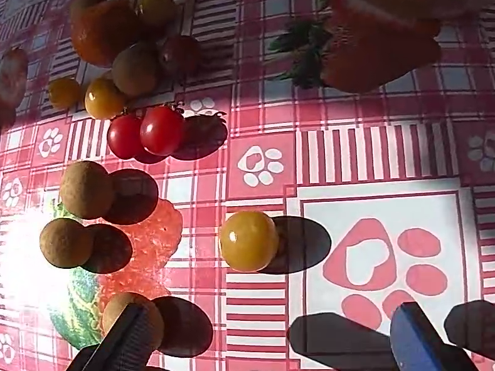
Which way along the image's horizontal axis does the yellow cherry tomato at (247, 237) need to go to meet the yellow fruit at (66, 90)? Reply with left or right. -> Left.
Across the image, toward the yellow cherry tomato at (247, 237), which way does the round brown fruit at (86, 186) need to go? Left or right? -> Right.
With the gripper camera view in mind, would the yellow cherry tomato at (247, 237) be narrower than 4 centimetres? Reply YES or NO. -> YES.
